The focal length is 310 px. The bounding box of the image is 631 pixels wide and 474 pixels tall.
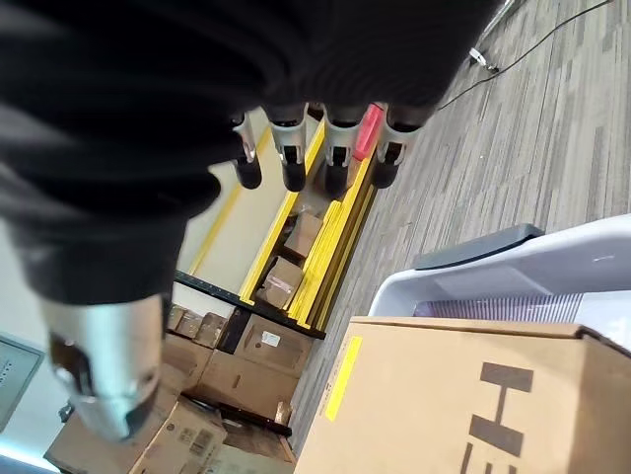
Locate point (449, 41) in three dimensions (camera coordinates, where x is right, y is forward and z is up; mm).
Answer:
(33, 68, 46)

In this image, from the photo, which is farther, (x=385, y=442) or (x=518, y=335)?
(x=385, y=442)

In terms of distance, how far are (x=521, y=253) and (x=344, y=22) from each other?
310 millimetres

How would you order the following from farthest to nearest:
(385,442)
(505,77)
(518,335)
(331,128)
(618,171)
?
(505,77)
(618,171)
(385,442)
(518,335)
(331,128)

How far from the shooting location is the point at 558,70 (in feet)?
3.779

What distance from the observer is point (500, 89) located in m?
1.471

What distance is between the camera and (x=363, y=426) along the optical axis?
0.334 meters

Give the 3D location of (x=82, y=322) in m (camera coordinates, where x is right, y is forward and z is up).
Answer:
(-0.051, 0.073, -0.017)

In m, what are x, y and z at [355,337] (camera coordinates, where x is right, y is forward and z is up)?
(0.079, 0.443, -0.122)

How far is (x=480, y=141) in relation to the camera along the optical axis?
1.421 m

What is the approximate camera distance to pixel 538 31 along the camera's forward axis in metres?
1.381

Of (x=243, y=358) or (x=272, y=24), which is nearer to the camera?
(x=272, y=24)

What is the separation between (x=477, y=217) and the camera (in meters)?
1.189

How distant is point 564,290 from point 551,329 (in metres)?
0.102

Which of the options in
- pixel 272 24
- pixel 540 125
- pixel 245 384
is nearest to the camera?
pixel 272 24

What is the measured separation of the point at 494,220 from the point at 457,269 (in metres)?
0.901

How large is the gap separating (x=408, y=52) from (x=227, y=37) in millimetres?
41

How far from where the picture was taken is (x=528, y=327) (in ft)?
0.697

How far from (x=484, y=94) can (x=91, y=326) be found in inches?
77.46

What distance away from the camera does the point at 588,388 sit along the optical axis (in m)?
0.177

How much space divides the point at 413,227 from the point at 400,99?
1626 millimetres

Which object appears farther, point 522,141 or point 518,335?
point 522,141

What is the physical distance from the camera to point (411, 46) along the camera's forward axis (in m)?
0.068
